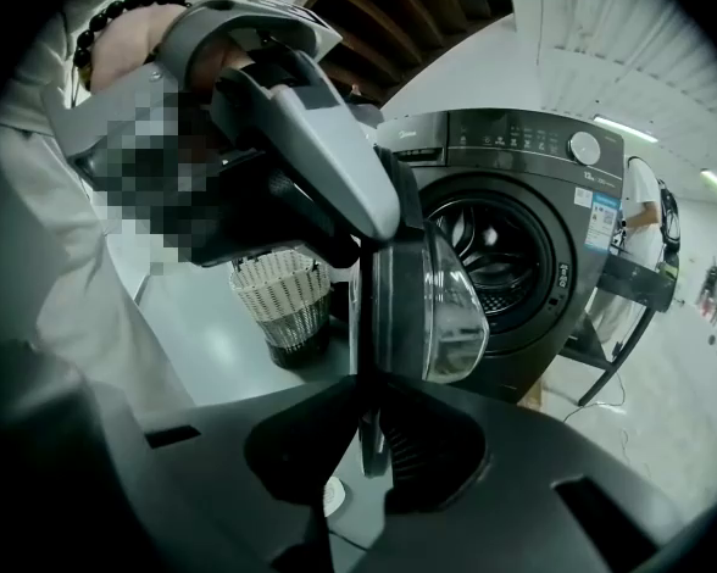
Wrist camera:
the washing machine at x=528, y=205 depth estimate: 27.1 cm
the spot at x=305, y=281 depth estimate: 63.6 cm
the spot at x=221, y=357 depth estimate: 82.1 cm
